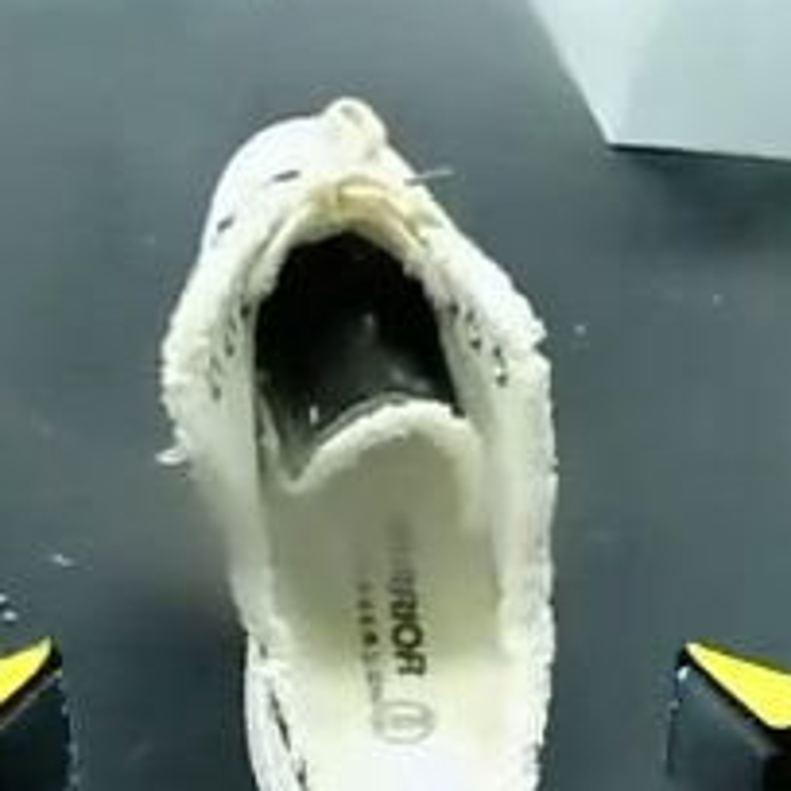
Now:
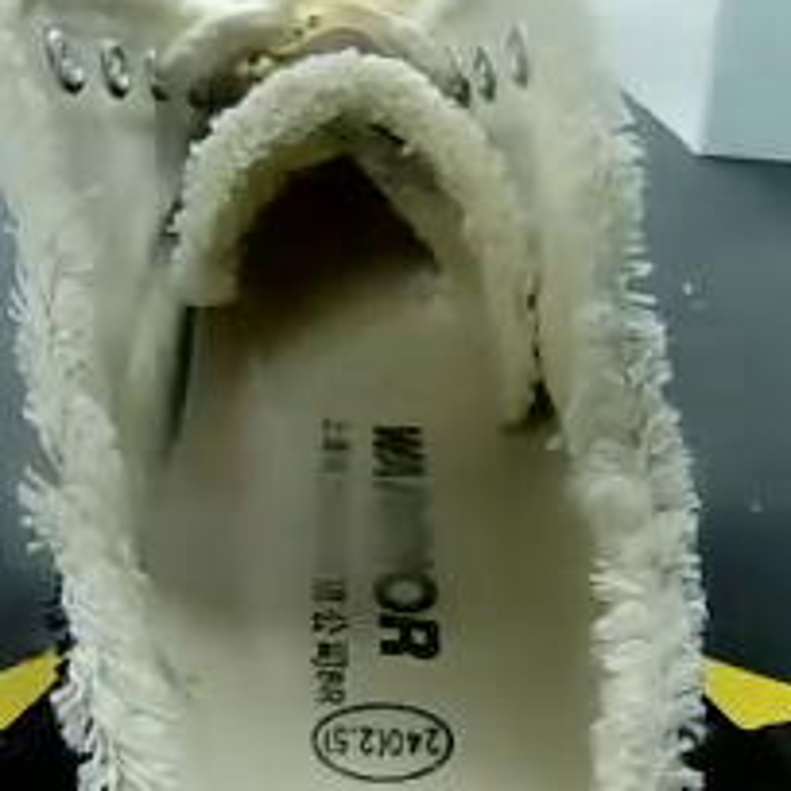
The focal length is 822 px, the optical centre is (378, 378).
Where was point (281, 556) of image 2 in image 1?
[352, 613]
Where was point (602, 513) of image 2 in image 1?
[517, 643]
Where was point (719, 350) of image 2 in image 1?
[600, 387]
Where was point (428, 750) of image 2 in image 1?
[423, 726]
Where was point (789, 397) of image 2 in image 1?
[642, 433]
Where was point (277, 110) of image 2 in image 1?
[366, 427]
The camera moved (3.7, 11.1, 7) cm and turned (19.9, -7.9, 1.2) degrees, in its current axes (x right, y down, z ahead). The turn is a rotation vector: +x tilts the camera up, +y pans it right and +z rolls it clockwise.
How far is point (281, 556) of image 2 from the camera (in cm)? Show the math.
Same point in image 1: (352, 613)
Lens distortion: small
Corrected for the turn = (352, 613) rotated by (-19.9, 7.9, -1.2) degrees = (482, 975)
Shift in y = 975 - 556 = 419 px
Pixels from centre = 975 - 378 = 597 px
Depth = (focal length * move down - pixels from centre * move ahead) / shift = (822 * 11.1 - 597 * 7) / 419 = (9124.2 - 4179) / 419 = 4945.2 / 419 = 11.8 cm
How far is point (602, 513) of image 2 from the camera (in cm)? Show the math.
Same point in image 1: (517, 643)
Lens distortion: too large to triangulate
Depth by eye ~ 8.3 cm
